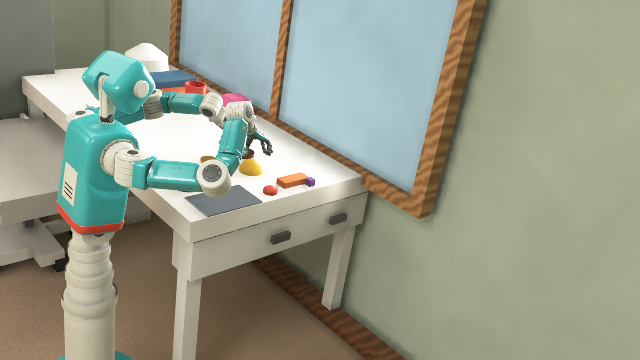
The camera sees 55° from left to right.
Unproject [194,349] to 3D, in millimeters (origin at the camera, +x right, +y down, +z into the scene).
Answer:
(-451, 609, 2192)

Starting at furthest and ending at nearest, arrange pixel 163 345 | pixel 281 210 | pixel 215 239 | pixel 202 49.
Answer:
pixel 202 49, pixel 163 345, pixel 281 210, pixel 215 239

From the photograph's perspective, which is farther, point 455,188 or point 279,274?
point 279,274

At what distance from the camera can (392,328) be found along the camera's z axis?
256.8 centimetres

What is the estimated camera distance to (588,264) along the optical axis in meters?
1.874

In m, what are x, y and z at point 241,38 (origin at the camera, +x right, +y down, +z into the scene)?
(-0.366, -0.659, 2.840)

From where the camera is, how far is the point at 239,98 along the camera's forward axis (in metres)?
2.713

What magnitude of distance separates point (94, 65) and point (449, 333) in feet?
5.208

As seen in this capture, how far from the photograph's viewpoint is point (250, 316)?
8.863ft

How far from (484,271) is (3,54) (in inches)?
88.43

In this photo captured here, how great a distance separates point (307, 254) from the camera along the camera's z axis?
9.516 feet

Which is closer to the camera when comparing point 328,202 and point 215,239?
point 215,239

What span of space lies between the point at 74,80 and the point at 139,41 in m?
0.950

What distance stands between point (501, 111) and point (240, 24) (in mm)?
1365

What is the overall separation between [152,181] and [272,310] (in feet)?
4.462

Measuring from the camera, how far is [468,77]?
6.765 feet

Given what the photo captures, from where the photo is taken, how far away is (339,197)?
2342mm

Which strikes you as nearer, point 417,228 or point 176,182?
point 176,182

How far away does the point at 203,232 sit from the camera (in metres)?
1.937

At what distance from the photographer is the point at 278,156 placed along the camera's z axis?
243.0 cm

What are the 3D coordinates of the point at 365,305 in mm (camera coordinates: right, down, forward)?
(199, 549, 2665)

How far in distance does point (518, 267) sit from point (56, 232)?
7.077 feet

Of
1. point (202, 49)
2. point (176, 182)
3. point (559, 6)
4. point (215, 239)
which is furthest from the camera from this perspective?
point (202, 49)
